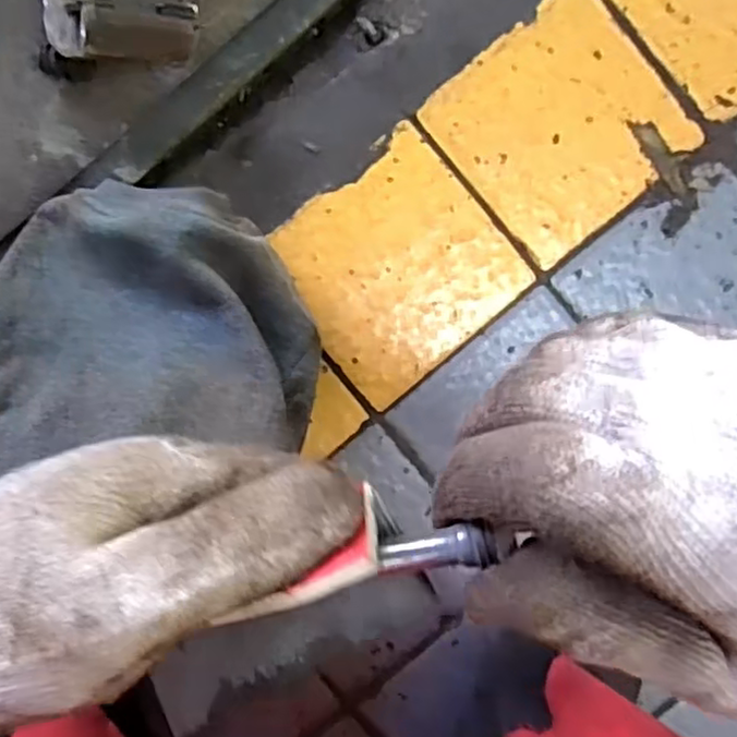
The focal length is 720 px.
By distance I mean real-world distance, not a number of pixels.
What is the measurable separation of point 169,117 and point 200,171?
0.149 feet

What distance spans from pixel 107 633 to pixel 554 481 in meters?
0.112

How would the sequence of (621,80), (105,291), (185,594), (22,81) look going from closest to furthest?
(185,594)
(105,291)
(22,81)
(621,80)

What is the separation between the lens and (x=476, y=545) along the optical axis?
200mm

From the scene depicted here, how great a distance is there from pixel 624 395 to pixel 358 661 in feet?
1.345

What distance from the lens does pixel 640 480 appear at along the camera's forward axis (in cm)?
18.2

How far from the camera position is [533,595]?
0.189m

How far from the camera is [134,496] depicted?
0.186 metres

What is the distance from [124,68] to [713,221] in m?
0.435

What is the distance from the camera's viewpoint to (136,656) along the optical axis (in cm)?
17.3

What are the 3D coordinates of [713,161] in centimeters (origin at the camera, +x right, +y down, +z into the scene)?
(23.6, -14.8, 55.9)

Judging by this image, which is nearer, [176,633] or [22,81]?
[176,633]

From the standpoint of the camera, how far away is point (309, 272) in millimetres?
513

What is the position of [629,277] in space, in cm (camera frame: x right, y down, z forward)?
(17.8, -6.5, 55.0)

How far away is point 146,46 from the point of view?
1.446ft

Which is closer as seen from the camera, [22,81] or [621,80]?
[22,81]

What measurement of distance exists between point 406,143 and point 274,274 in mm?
141

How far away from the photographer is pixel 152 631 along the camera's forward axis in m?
0.172

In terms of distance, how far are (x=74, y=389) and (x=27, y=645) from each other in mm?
279

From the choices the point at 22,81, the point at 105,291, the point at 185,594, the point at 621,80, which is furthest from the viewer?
the point at 621,80

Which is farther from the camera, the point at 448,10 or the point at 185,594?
the point at 448,10

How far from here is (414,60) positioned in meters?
0.517

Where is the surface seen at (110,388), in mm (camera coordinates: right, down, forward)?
(-159, 12, 417)
